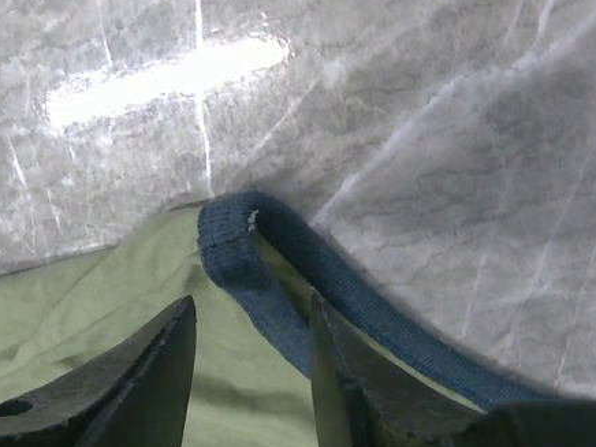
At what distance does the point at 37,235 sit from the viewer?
0.662 ft

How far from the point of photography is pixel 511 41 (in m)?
0.149

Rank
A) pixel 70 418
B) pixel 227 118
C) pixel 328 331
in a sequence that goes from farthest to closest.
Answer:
pixel 227 118 → pixel 328 331 → pixel 70 418

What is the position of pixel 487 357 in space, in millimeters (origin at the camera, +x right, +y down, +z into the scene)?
(64, 45, 183)

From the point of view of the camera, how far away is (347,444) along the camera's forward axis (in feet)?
0.232

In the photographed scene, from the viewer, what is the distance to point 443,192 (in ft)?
0.547

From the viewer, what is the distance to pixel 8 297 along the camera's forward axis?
204 mm

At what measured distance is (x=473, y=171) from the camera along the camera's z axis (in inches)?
6.41

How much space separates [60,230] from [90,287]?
0.027m

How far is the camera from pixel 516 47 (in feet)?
0.489

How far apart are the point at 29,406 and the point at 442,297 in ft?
0.447

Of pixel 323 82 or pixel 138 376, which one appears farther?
pixel 323 82

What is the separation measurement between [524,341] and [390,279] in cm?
4.8

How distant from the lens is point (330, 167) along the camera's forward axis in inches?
6.72

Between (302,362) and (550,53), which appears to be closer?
(550,53)

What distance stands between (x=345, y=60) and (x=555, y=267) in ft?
0.295

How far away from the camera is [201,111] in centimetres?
17.2

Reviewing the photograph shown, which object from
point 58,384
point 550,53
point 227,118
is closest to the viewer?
point 58,384

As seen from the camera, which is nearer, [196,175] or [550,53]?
[550,53]

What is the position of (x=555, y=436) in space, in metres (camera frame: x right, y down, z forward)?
(0.016, 0.013, 0.033)

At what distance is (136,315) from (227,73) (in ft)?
0.299

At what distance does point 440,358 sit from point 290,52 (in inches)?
4.40

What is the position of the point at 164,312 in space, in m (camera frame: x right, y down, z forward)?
(-0.033, 0.022, 0.131)
